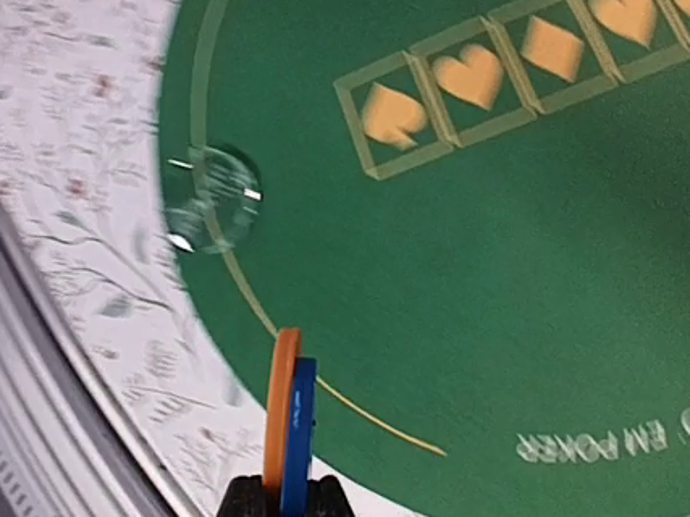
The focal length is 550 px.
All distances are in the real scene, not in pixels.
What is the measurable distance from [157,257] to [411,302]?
0.520 feet

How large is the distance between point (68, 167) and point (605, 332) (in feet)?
1.167

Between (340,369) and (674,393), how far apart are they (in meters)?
0.166

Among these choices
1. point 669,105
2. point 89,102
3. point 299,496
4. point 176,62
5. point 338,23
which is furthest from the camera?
point 89,102

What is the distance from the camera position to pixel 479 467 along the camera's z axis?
0.251 metres

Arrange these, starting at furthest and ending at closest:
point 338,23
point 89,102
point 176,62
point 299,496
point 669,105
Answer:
point 89,102 > point 176,62 > point 338,23 > point 669,105 > point 299,496

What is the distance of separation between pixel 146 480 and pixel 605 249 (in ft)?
0.978

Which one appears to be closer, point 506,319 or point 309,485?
point 309,485

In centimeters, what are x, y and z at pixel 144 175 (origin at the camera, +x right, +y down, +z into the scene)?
(-12.7, -5.2, 33.2)

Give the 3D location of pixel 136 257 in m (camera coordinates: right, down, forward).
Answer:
(-0.131, 0.001, 0.330)

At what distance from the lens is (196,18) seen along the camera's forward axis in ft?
1.063

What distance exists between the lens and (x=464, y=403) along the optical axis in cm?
25.6

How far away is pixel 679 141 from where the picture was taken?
226 millimetres

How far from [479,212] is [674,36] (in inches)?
5.38

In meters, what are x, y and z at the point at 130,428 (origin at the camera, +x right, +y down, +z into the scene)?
(-0.135, 0.112, 0.325)

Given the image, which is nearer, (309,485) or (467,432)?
(309,485)

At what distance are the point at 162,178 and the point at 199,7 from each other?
11.6 centimetres

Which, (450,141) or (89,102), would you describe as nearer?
(450,141)

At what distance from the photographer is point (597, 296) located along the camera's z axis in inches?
9.36

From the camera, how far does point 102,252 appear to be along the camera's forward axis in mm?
341

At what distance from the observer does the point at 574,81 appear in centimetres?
24.4

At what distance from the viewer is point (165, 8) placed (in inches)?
13.23

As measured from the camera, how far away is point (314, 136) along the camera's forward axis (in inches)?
11.44
